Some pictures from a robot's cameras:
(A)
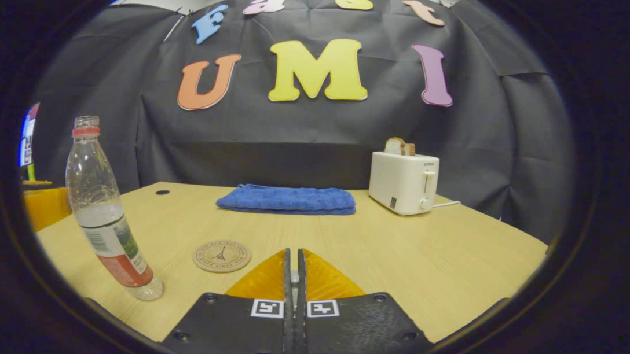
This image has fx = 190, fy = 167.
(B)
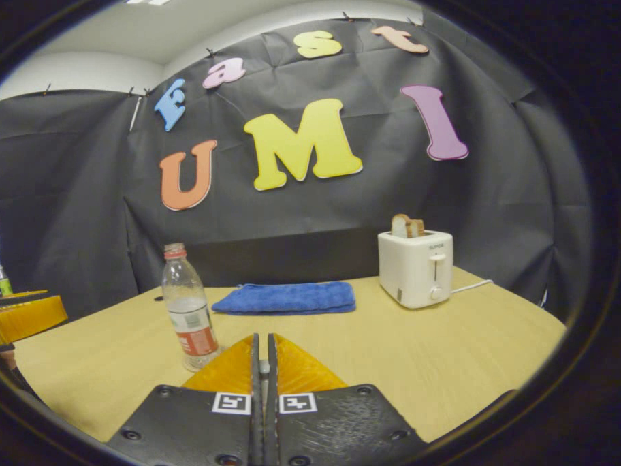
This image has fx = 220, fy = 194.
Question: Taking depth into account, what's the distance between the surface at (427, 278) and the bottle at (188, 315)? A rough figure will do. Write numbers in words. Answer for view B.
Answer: Four hundred forty-eight millimetres.

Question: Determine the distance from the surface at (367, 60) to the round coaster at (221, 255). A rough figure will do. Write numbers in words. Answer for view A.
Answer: Eight hundred fifteen millimetres.

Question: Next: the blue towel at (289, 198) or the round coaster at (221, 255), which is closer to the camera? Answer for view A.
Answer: The round coaster.

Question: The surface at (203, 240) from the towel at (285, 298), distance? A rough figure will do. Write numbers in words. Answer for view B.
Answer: Four hundred seventy-five millimetres.

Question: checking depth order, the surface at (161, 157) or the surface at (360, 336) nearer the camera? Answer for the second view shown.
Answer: The surface at (360, 336).

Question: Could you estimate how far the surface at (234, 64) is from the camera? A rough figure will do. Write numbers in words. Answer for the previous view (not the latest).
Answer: Six hundred fifty-two millimetres.

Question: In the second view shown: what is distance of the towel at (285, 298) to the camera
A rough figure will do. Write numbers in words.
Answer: Five hundred thirty-seven millimetres.

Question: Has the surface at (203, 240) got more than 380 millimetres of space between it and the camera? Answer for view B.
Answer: Yes.

